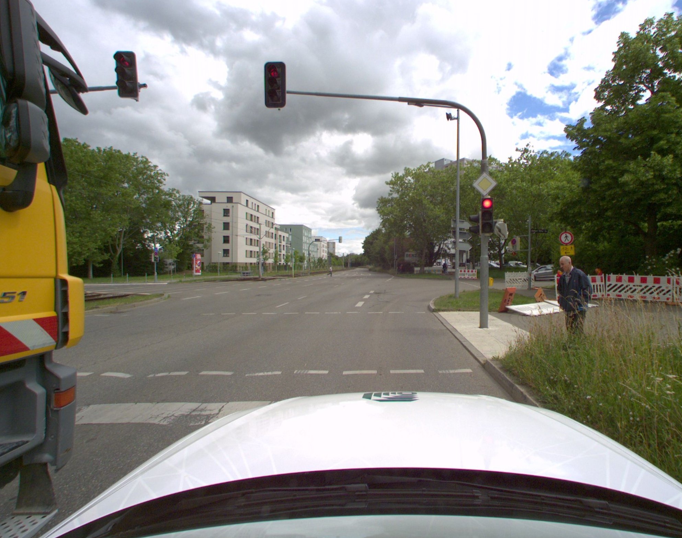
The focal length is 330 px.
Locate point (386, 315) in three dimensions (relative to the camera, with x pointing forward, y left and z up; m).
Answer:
(10.22, -1.45, -1.43)

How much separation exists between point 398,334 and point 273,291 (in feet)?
49.2

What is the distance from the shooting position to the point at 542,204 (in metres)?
28.0

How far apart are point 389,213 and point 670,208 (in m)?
31.7

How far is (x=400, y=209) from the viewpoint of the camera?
46.1 m

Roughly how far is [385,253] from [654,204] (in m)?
50.7

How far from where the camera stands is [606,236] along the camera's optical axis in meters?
17.1

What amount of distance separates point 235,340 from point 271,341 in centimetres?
87

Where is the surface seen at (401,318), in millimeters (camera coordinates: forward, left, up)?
(9634, -1826, -1426)

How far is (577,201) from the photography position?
561 inches

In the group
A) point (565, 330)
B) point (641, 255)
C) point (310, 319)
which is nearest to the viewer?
point (565, 330)

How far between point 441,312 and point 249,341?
5.97m

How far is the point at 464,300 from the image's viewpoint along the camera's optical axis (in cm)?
1230

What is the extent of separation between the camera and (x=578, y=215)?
14042mm

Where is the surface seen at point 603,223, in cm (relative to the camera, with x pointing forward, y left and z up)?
(1715, -1499, 257)

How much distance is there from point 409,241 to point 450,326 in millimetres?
41986

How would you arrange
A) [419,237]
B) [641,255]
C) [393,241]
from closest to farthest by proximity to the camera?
[641,255] → [419,237] → [393,241]

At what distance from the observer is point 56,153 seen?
162 centimetres

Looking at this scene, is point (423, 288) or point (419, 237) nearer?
point (423, 288)

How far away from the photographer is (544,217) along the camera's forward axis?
15719mm

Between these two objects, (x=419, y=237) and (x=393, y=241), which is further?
(x=393, y=241)

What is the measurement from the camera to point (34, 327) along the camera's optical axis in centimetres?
182

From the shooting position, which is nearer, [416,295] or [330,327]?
[330,327]
